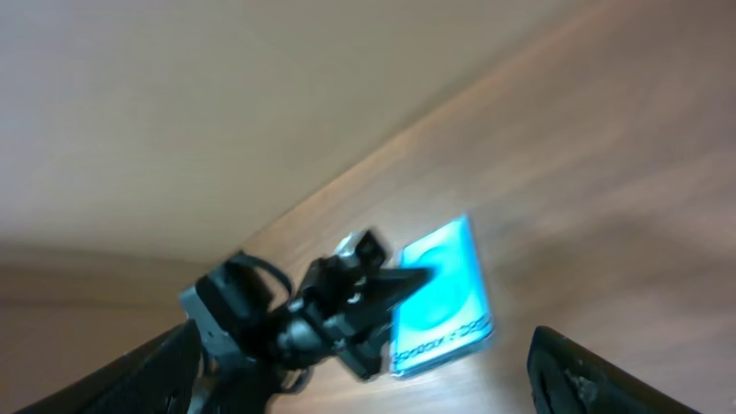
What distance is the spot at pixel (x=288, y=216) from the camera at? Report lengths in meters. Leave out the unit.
0.800
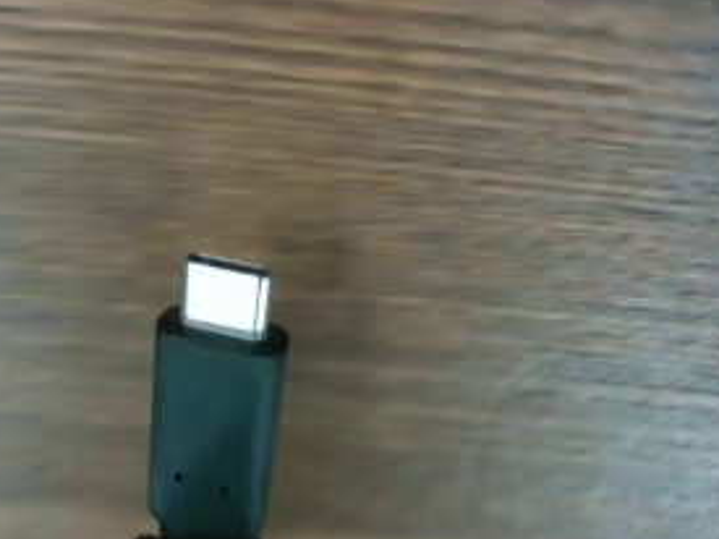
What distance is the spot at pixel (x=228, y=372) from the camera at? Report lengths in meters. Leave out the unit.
0.078
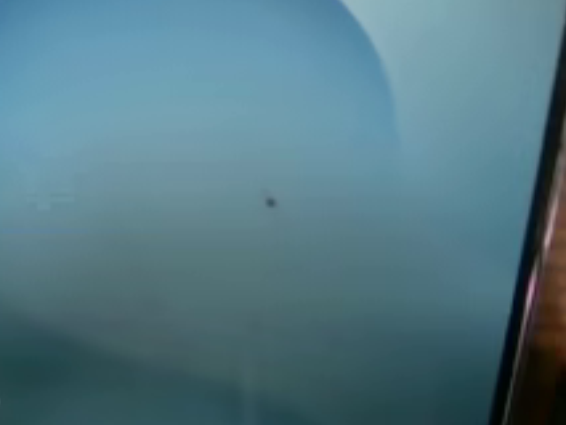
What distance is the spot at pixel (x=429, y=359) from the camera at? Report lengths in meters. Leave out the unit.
0.100
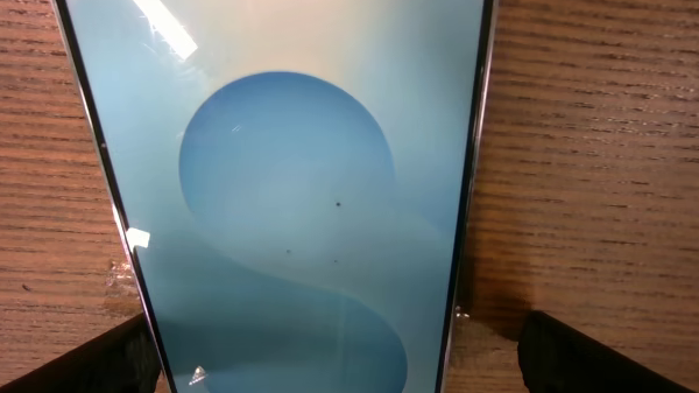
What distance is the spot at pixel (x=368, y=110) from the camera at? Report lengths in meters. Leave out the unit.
0.073
